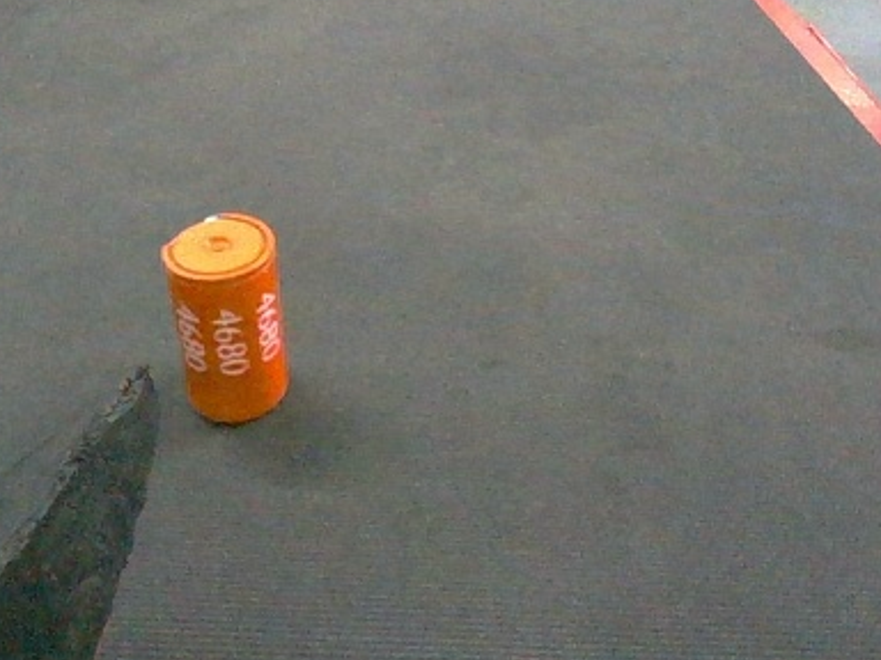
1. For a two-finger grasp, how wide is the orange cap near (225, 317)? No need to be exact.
4 cm.
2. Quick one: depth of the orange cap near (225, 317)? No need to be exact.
37 cm.
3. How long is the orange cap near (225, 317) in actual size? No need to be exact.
9 cm.
